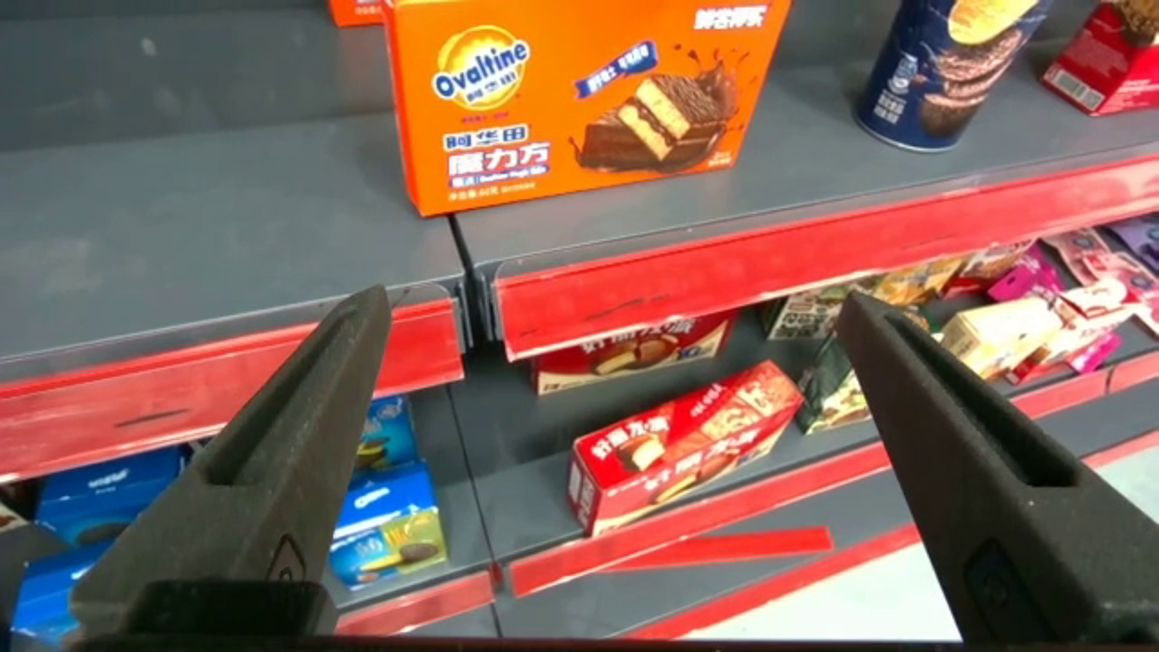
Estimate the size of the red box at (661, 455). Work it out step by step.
Actual span: about 24.7 cm
Edges: (569, 494), (801, 398)
Span in the image = sqrt((801 - 569)^2 + (494 - 398)^2) = 251 px
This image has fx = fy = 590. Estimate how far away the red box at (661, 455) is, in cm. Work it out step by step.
Distance = focal length * actual span / span in the image = 590 * 24.7 / 251 = 58.1 cm
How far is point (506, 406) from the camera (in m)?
0.681
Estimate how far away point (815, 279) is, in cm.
31.3
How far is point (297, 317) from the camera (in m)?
0.245
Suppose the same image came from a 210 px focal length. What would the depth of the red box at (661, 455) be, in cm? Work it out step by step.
Distance = focal length * actual span / span in the image = 210 * 24.7 / 251 = 20.7 cm
